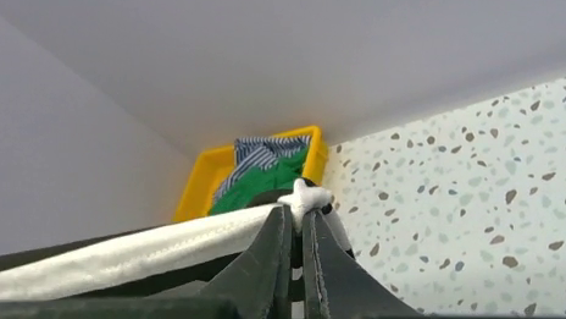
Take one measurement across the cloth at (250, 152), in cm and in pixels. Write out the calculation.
Real span ≈ 7.9 cm
Edges: (242, 138), (260, 168)
Span in the image = √((260 − 242)² + (168 − 138)²) = 35 px
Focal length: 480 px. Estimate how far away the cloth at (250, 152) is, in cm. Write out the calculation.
Distance = focal length × real span ÷ span in the image = 480 × 7.9 ÷ 35 = 108.3 cm
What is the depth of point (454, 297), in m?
0.67
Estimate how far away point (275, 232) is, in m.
0.12
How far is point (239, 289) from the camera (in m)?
0.08
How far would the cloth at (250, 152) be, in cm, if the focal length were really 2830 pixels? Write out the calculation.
Distance = focal length × real span ÷ span in the image = 2830 × 7.9 ÷ 35 = 638.8 cm
